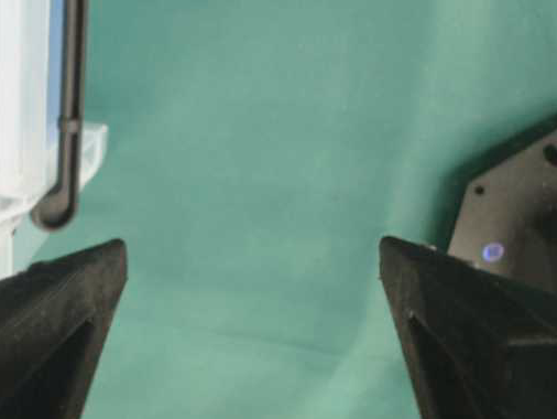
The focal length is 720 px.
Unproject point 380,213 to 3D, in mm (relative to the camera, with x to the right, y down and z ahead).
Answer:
(58, 2, 408)

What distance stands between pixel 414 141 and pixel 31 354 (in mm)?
310

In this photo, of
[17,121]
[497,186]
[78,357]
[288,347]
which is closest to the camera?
[78,357]

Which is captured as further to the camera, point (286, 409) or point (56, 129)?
point (286, 409)

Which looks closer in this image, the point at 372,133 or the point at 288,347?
the point at 372,133

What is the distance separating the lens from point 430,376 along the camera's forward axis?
130mm

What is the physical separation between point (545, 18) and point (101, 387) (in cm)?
33.9

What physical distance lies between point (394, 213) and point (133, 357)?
187 mm

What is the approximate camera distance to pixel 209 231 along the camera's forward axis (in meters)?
0.41

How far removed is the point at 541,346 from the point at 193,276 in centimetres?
34.3

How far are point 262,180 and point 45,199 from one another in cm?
14.0

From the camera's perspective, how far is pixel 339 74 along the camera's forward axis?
1.247 ft

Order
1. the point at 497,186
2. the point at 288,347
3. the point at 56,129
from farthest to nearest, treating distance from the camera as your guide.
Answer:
the point at 288,347 → the point at 497,186 → the point at 56,129

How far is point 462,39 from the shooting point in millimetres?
371

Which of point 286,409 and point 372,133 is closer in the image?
point 372,133

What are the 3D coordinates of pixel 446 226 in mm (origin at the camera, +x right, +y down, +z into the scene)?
(95, 10, 409)

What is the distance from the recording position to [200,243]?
0.42m

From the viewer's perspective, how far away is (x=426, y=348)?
135 millimetres

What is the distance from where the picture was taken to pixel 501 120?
38.5 centimetres

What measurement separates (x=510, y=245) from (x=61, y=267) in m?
0.31

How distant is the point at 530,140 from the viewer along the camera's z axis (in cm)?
38.8

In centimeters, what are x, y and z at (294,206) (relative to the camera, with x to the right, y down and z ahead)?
(0.9, -0.2, 40.8)

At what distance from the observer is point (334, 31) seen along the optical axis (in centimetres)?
37.2
